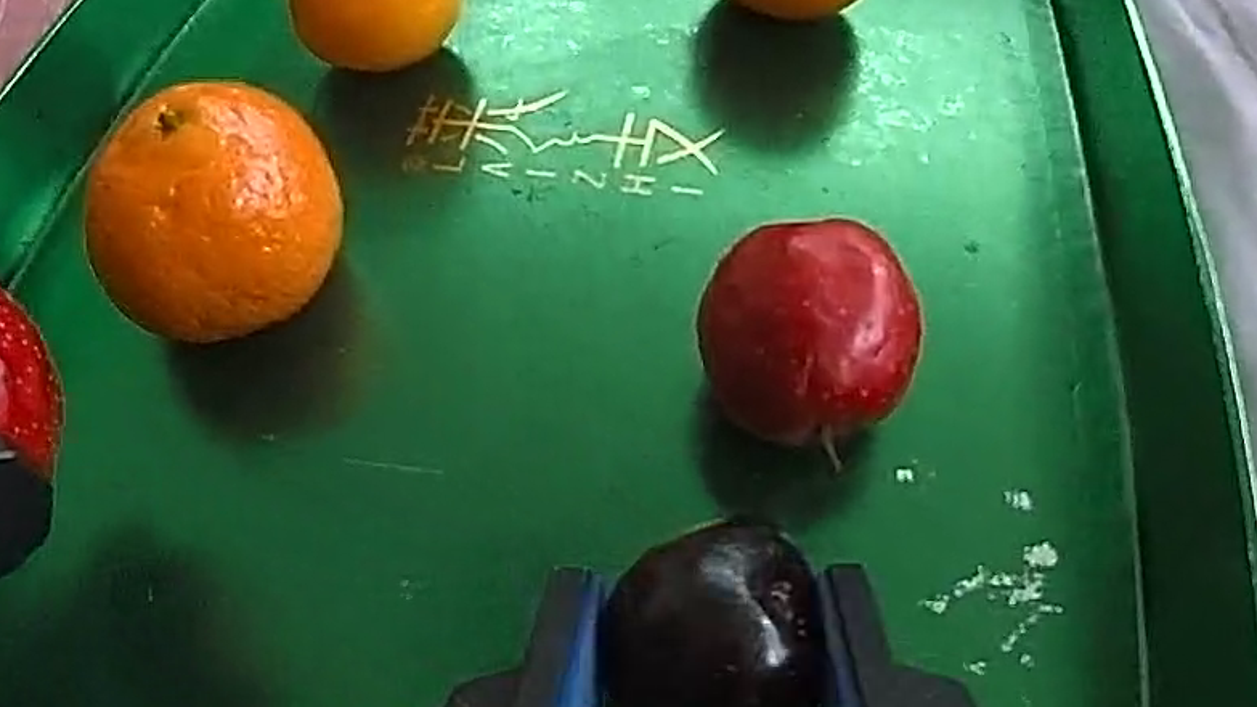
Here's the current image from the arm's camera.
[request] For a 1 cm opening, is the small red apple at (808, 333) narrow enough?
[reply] no
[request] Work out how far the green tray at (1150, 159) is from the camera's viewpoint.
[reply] roughly 16.1 cm
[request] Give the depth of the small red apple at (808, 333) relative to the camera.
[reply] roughly 13.3 cm
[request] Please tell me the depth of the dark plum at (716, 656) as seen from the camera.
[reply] roughly 10.7 cm
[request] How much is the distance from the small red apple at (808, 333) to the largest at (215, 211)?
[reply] roughly 8.9 cm
